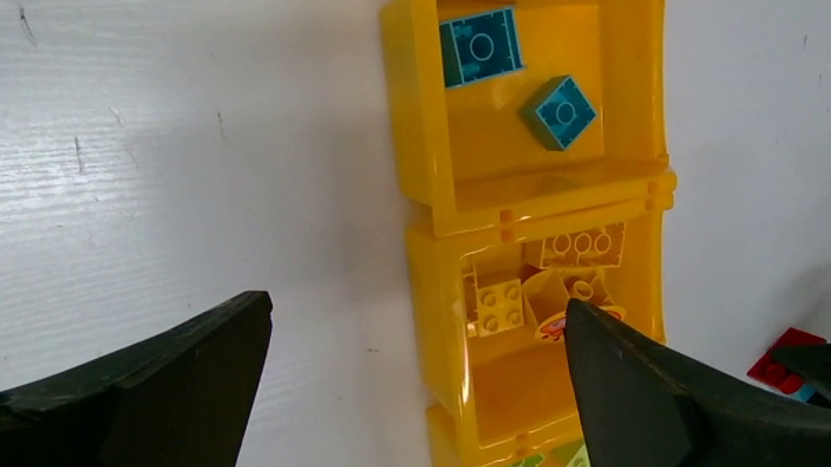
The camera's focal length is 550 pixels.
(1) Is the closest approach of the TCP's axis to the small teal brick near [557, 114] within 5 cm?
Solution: Nope.
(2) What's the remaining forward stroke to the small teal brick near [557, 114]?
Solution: 18.0 cm.
